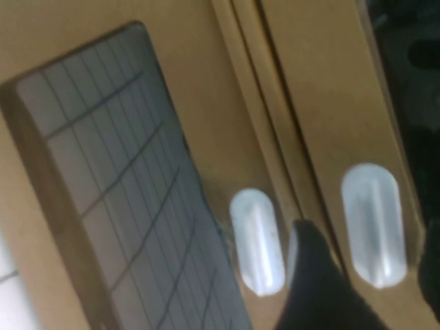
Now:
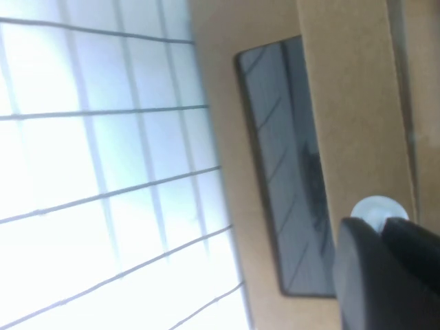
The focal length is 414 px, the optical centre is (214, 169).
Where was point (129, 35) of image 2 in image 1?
out of view
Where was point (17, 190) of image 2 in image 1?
out of view
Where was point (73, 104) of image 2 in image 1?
out of view
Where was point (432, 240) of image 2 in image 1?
on the gripper
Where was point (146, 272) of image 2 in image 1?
out of view
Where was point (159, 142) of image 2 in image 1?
out of view
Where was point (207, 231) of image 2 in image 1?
out of view
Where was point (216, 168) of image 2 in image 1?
[16, 271]
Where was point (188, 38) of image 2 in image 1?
out of view
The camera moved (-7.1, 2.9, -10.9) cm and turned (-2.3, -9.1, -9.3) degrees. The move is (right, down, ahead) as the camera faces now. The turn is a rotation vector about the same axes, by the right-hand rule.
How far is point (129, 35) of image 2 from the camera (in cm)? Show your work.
In image 1: out of view, so can't triangulate
Estimated depth ≈ 27.3 cm
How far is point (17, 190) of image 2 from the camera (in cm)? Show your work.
In image 1: out of view, so can't triangulate
Estimated depth ≈ 20.7 cm
